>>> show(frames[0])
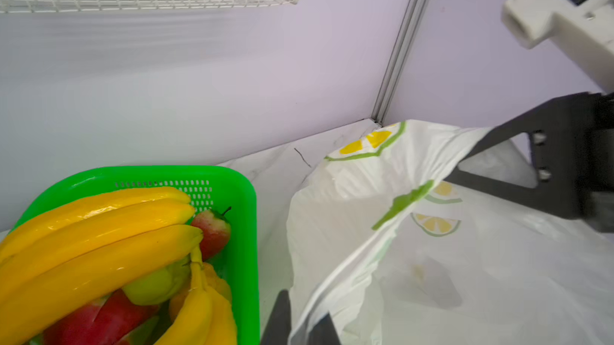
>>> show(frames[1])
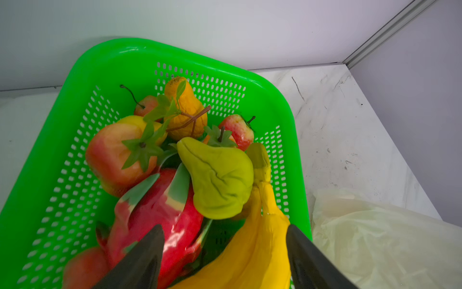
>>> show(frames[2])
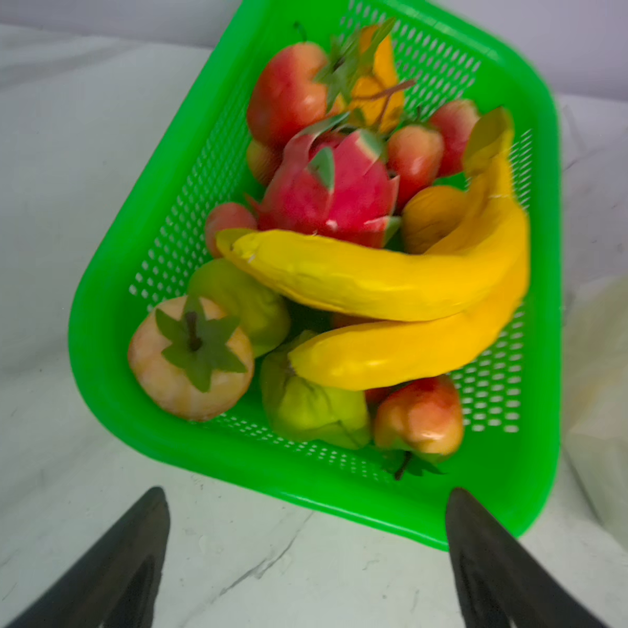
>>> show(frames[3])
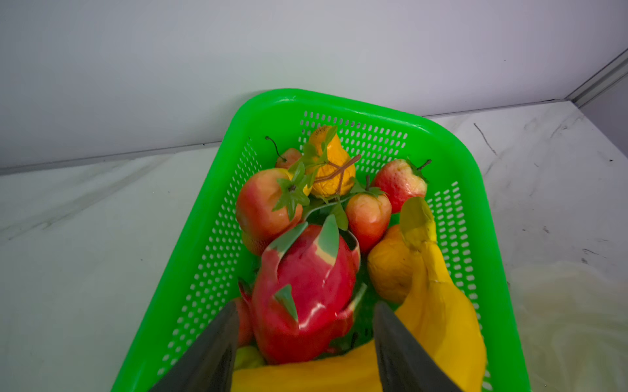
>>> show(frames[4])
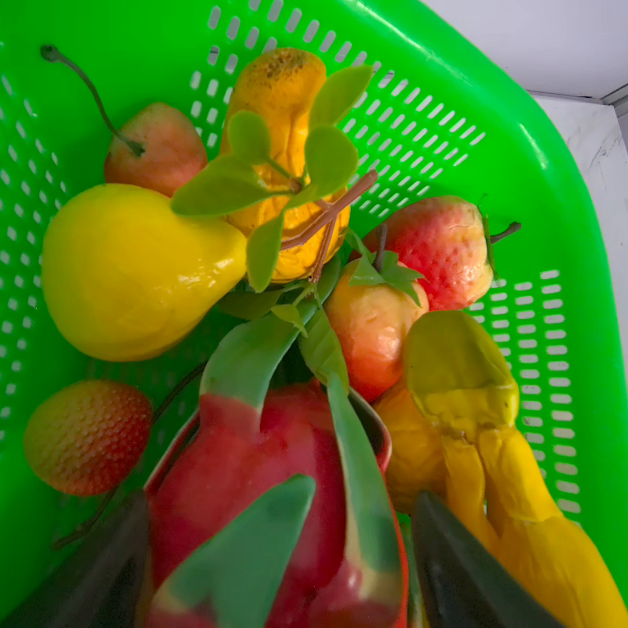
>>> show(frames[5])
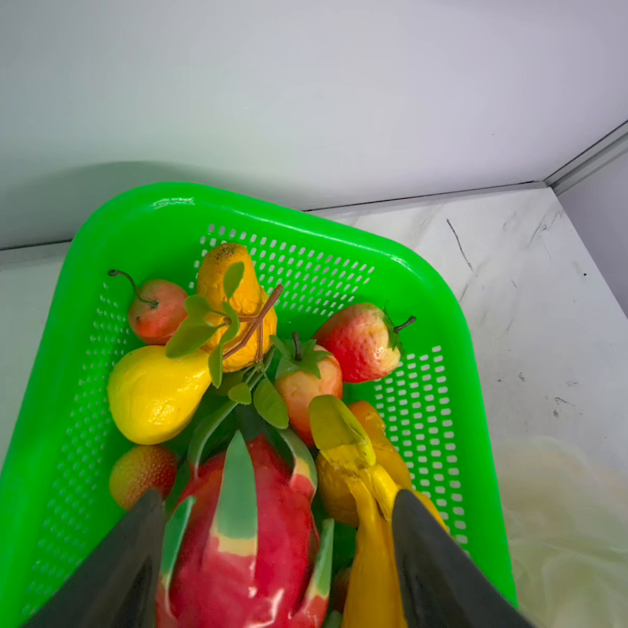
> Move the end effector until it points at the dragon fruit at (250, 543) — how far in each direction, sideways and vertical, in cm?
1.3 centimetres left and 7.7 centimetres down
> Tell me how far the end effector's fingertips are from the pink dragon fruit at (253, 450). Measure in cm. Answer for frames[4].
1.7 centimetres
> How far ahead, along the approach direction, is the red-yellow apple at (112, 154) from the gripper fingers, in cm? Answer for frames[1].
6.0 centimetres
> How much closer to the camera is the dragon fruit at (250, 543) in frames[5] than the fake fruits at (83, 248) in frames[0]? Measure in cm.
5.6 centimetres
